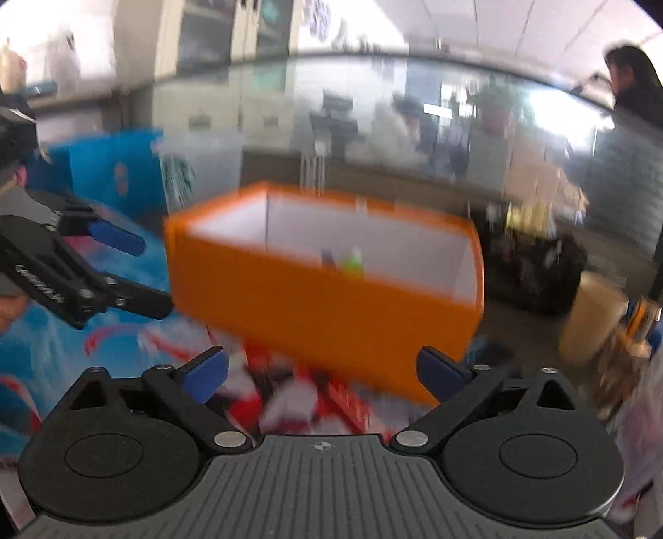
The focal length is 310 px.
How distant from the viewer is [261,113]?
59.7 centimetres

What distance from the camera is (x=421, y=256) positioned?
1.245 feet

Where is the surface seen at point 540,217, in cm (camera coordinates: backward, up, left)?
(-39.2, 9.2, -34.8)

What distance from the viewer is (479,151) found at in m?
0.428

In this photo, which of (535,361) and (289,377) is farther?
(535,361)

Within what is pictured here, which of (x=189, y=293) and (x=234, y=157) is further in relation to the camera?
(x=234, y=157)

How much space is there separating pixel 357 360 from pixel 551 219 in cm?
40.5

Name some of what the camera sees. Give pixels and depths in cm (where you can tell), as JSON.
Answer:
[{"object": "dark basket", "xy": [539, 265], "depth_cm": 35.0}, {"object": "blue bag", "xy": [116, 174], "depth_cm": 50.9}, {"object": "person", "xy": [634, 83]}, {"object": "tan cylinder", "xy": [593, 315]}, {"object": "box", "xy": [323, 307], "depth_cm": 22.6}]

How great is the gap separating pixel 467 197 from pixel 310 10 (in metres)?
2.321

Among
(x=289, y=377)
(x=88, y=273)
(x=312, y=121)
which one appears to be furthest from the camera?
(x=312, y=121)

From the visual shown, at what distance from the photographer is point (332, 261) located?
0.437m

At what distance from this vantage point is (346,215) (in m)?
0.399

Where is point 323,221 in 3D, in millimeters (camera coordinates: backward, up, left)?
(-414, 73, -5)

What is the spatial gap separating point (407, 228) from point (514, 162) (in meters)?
0.240

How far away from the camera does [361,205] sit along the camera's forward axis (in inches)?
15.14

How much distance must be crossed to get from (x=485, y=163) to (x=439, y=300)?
367 mm

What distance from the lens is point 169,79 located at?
2.247 ft

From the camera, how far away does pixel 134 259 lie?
16.41 inches
